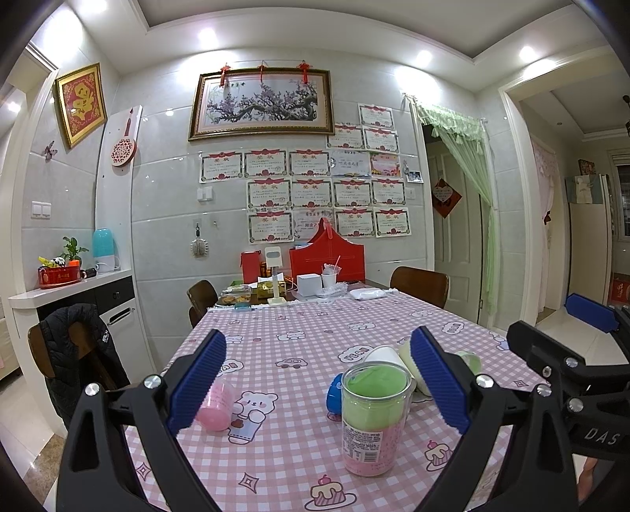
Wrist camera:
### Which is closer: point 175,242, point 513,199?
Pretty sure it's point 175,242.

### Please tell me the depth of point 374,450 as seen from the camera. Use metres.
Looks like 0.18 metres.

### Depth reading at point 149,344 (metres)?
Roughly 1.33 metres from the viewpoint.

### Depth-wise, point 184,310 or point 256,347: which comes first?
Point 256,347 is nearer.

### What's the z-distance of point 121,357 from the camera (metres)?
The camera is 0.97 metres from point 121,357.

### Point 121,357 and point 513,199: distance (metres)?
Around 3.21 metres, point to point.

### Give the 3D distance separating point 374,450 and point 184,310. Use metres.
Around 1.50 metres.

### How far apart, point to point, are point 175,242 and point 149,344 (metres)?
Straight line: 0.75 metres.

